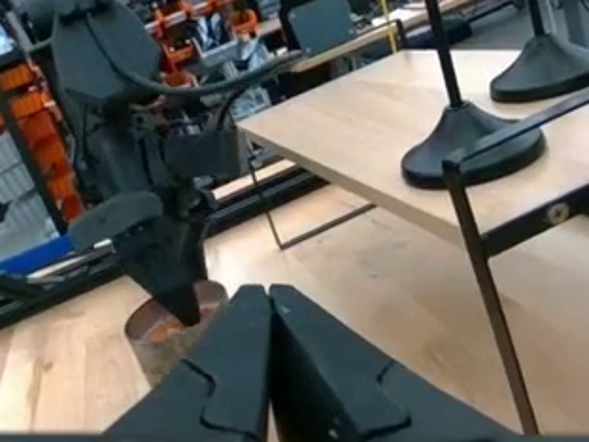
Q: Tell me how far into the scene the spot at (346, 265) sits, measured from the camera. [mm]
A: ~595 mm
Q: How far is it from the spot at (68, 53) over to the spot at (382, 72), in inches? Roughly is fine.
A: ~13 in
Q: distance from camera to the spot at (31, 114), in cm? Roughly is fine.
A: ~254 cm
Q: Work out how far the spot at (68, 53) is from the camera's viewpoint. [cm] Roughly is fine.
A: ~36 cm
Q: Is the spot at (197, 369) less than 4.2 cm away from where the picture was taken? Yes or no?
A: no
